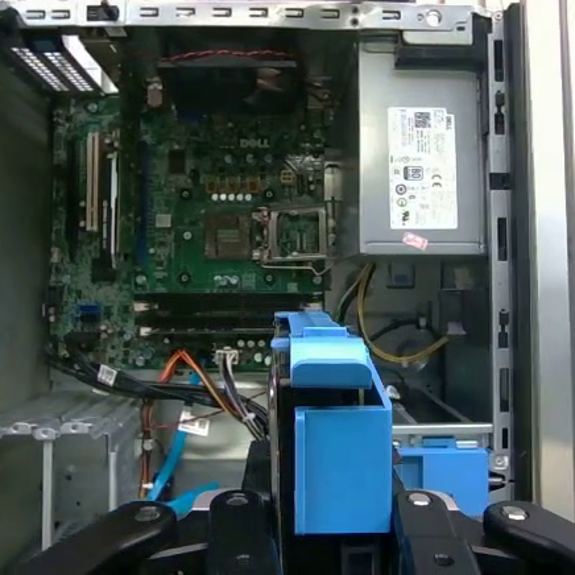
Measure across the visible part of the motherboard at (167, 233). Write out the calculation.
Physical span ≈ 24.4 cm
Edges: (53, 229), (329, 241)
Span in the image = √((329 − 53)² + (241 − 229)²) = 276 px
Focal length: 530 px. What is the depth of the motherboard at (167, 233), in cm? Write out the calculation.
Distance from the camera = focal length × physical span / span in the image = 530 × 24.4 / 276 = 46.9 cm
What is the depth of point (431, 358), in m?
0.47
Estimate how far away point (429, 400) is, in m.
0.41
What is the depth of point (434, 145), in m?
0.33
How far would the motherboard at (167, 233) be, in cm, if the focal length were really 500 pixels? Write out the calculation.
Distance from the camera = focal length × physical span / span in the image = 500 × 24.4 / 276 = 44.2 cm
